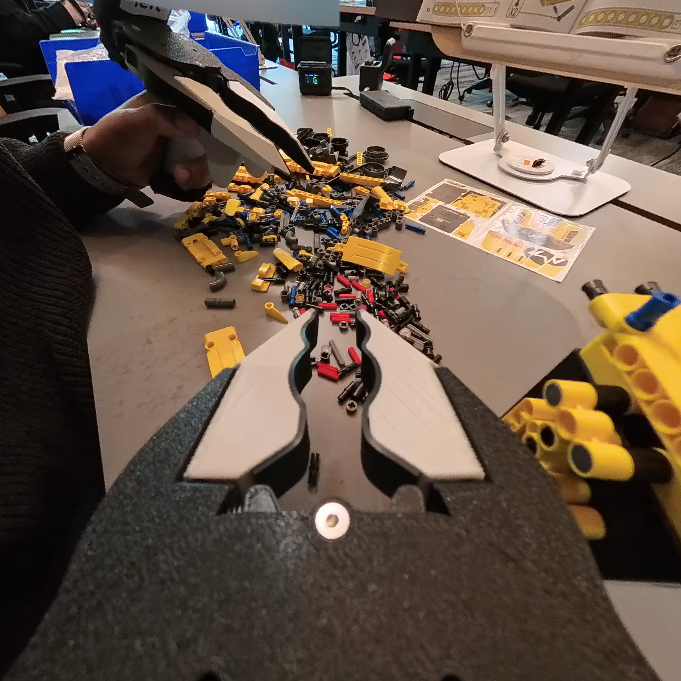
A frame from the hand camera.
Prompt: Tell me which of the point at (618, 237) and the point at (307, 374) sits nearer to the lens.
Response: The point at (307, 374)

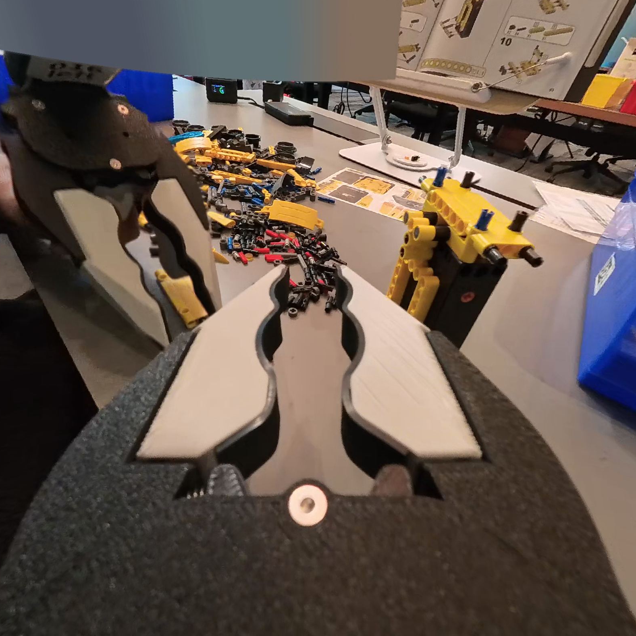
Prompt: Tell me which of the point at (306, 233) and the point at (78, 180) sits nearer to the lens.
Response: The point at (78, 180)

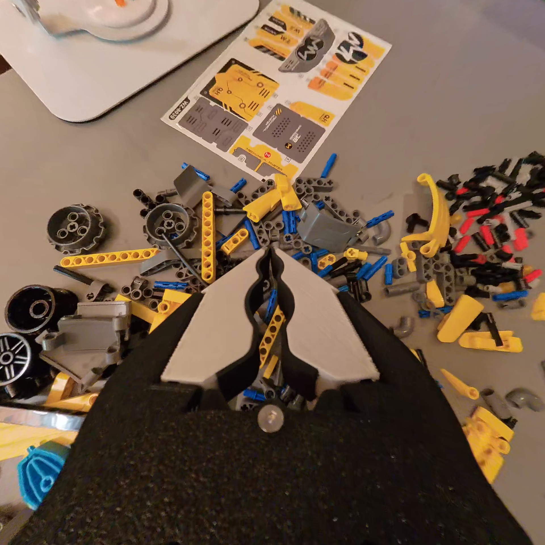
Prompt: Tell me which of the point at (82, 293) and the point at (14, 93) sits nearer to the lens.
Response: The point at (82, 293)

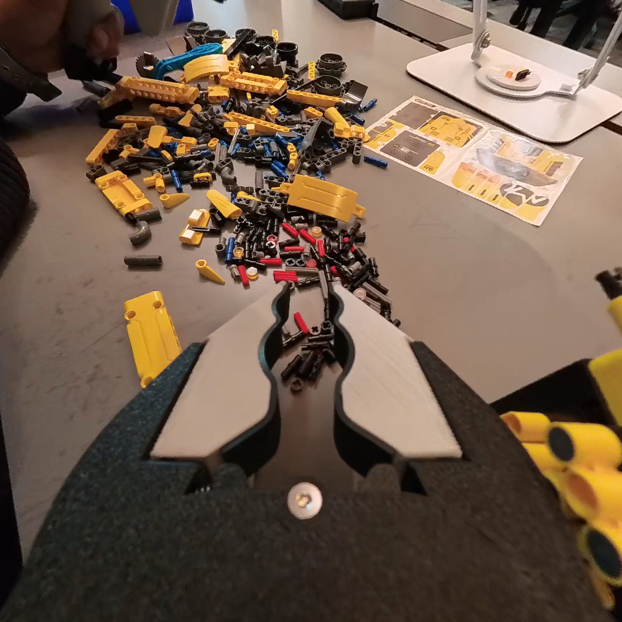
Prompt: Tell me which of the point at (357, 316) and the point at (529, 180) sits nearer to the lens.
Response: The point at (357, 316)

